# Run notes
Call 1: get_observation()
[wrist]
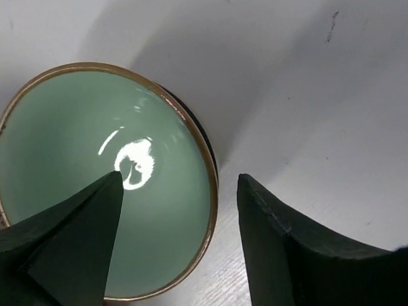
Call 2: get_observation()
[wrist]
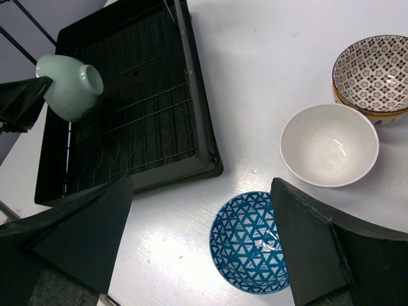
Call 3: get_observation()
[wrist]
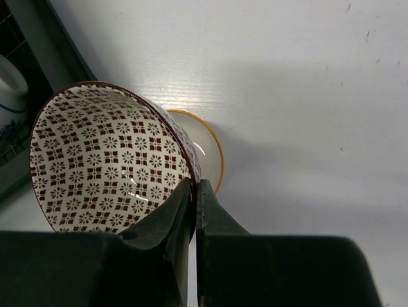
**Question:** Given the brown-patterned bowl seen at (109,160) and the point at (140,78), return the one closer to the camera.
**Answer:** The brown-patterned bowl seen at (109,160).

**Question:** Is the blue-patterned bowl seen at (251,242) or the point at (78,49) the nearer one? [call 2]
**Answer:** The blue-patterned bowl seen at (251,242).

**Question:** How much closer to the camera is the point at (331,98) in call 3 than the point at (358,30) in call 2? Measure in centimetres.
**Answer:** 12.9 centimetres.

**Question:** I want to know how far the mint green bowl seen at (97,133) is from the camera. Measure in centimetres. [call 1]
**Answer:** About 18.3 centimetres.

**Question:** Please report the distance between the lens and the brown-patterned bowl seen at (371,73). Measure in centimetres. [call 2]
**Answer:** About 36.7 centimetres.

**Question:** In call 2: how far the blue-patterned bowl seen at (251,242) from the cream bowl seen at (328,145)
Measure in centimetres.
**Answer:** About 17.8 centimetres.

